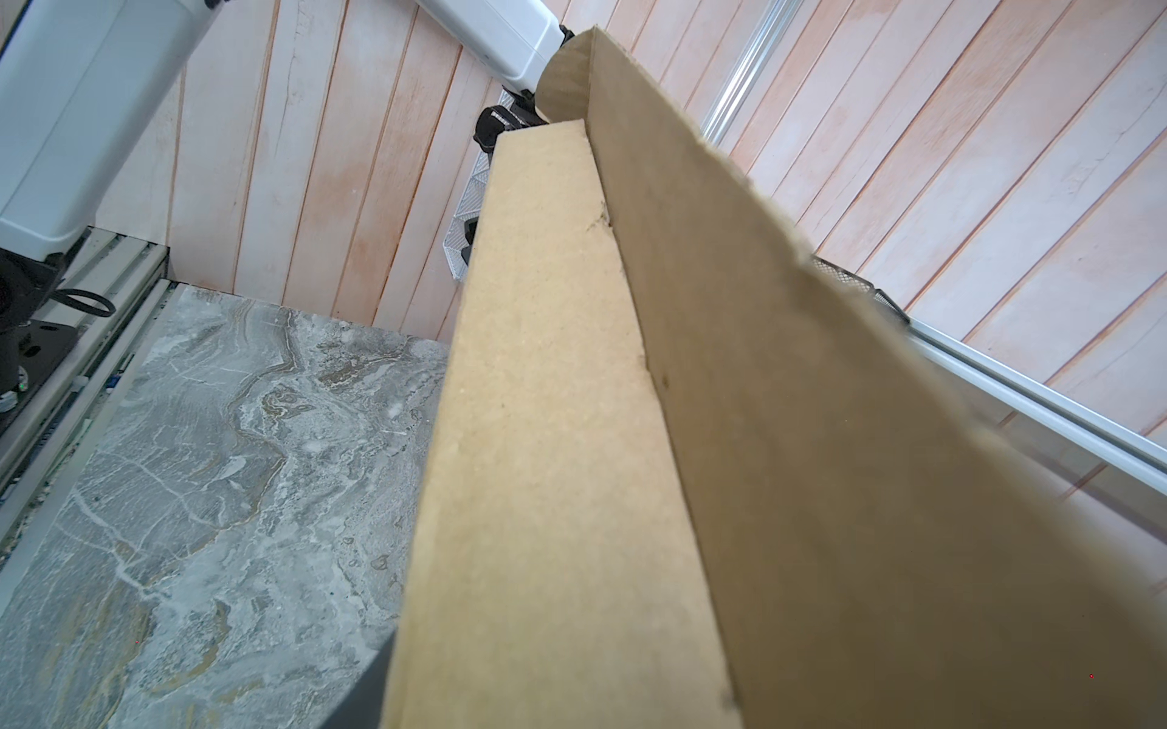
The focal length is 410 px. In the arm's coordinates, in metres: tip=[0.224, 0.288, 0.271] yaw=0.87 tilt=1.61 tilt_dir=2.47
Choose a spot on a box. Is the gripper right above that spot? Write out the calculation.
Box: at (569, 441)
Spot straight below the gripper: (549, 589)
Gap right in the picture ≈ -0.014 m (measured in the arm's xy plane; from this camera angle, the point appears right of the landing spot)
Gap up in the picture ≈ 0.000 m
Picture right, in the arm's axes = (cos(yaw), sin(yaw)) = (cos(0.87), sin(0.87)) = (0.645, 0.764)
Picture up, in the arm's axes = (-sin(yaw), cos(yaw)) = (-0.764, 0.645)
Move = gap right × picture right + gap up × picture up = -0.014 × (0.645, 0.764) + 0.000 × (-0.764, 0.645) = (-0.009, -0.011) m
New position = tip + move = (0.224, 0.288) + (-0.009, -0.011) = (0.215, 0.277) m
Distance to move = √((-0.009)² + (-0.011)²) = 0.014 m
Lined up (within 0.02 m)? 0.014 < 0.02, so yes
